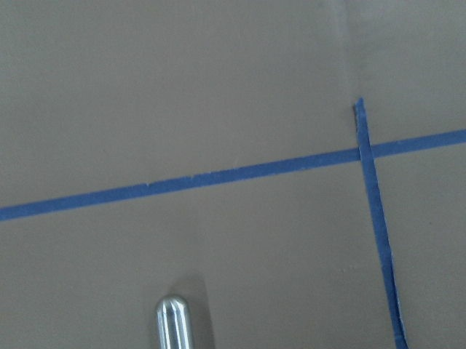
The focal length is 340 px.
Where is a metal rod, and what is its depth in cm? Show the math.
Position in the image: (174, 324)
Edge pixels: (157, 325), (190, 321)
Span in the image = sqrt((190 - 157)**2 + (325 - 321)**2) = 33 px
Actual span ~ 2.4 cm
Depth = focal length * actual span / span in the image = 340 * 2.4 / 33 = 24.7 cm
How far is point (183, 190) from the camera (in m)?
0.257
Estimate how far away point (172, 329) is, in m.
0.251
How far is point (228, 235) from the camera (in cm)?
25.5
